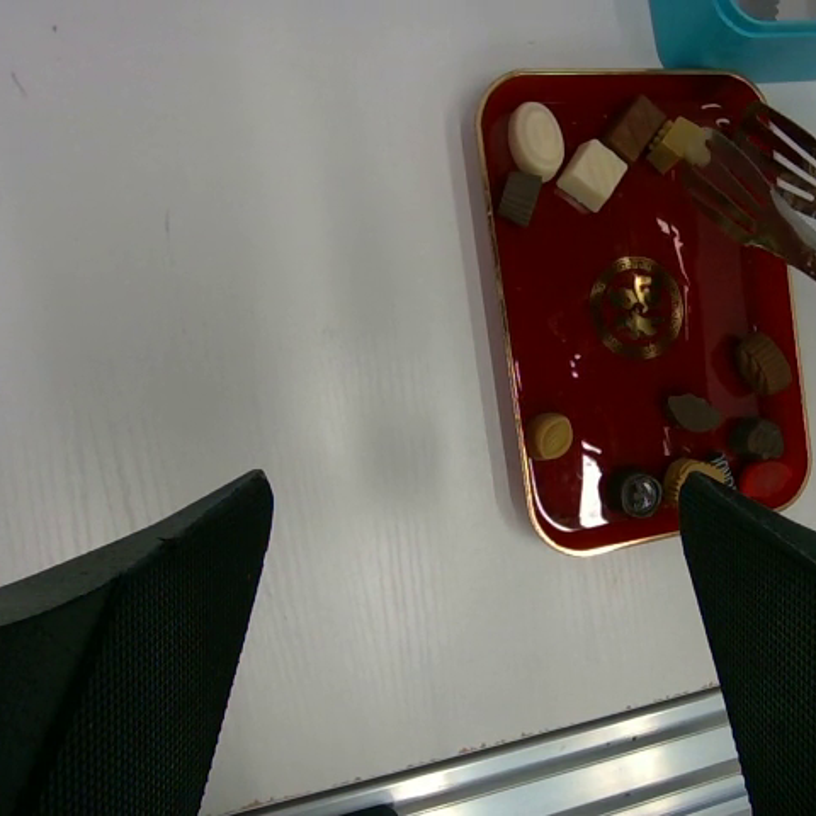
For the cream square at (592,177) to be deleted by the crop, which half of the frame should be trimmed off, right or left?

right

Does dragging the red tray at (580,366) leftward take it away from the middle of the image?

no

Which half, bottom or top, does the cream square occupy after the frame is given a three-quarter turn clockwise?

top

